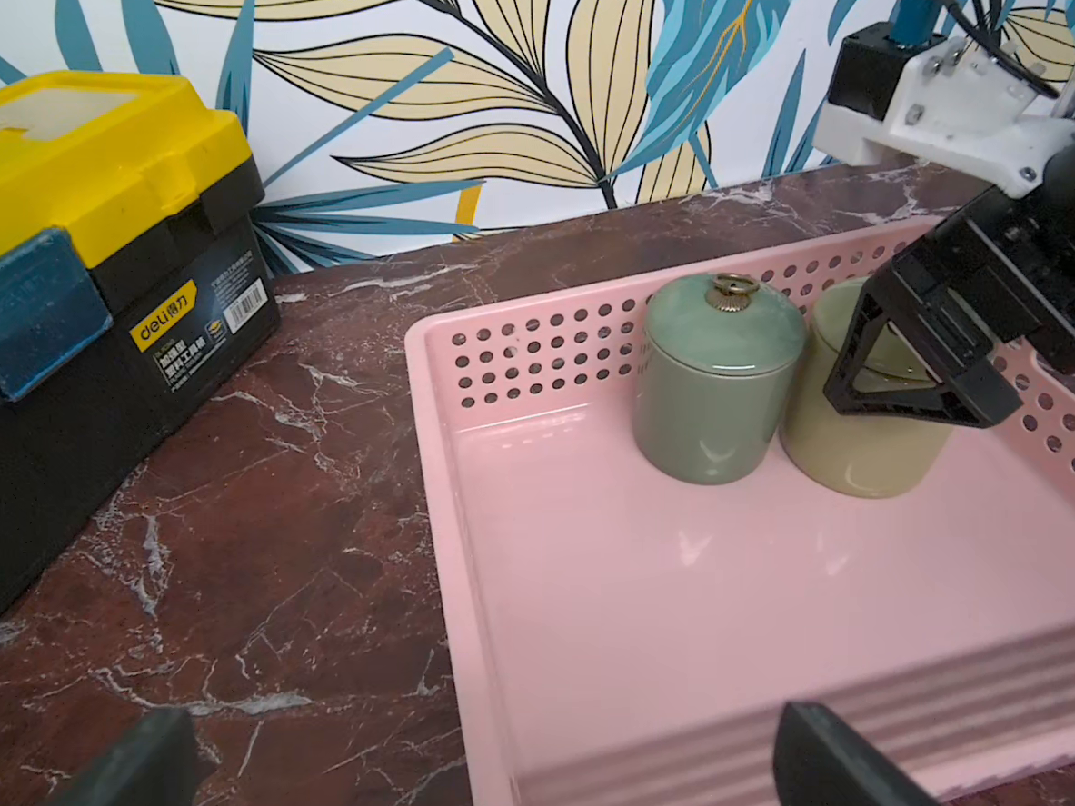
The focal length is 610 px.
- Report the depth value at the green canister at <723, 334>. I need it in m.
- 0.303 meters
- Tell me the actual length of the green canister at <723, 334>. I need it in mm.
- 109 millimeters
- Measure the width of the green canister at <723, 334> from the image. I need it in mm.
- 73 millimeters
